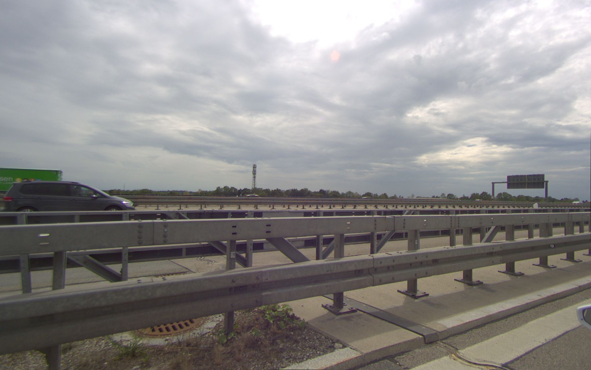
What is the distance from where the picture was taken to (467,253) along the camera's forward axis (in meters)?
4.30

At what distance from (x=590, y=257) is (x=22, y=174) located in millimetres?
44848

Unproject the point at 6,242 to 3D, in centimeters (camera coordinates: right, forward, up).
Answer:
(-728, 759, -133)

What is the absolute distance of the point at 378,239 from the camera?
248 inches

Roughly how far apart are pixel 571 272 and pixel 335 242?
4257 mm

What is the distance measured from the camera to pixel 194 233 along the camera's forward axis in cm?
972

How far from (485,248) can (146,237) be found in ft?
27.8

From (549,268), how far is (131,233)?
34.6 ft

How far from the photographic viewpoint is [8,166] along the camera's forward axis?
32.2 m

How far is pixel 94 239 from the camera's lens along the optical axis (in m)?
8.24

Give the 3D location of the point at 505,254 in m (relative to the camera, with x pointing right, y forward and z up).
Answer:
(3.25, 4.74, -1.01)

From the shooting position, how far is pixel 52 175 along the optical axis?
34.1 meters

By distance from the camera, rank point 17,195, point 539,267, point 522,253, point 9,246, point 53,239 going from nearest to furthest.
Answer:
point 522,253
point 539,267
point 9,246
point 53,239
point 17,195

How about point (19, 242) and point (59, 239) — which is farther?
point (59, 239)

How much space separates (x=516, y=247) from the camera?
5041mm

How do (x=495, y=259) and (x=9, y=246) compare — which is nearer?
(x=495, y=259)

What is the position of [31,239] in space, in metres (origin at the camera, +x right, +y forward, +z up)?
(-6.95, 7.91, -1.32)

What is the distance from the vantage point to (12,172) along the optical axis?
106 ft

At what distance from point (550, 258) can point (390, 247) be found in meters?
3.47

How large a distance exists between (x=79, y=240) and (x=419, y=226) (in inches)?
331

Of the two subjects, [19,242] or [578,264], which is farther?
[19,242]

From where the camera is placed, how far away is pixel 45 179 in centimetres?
3377

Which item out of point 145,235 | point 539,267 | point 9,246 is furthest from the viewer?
point 145,235
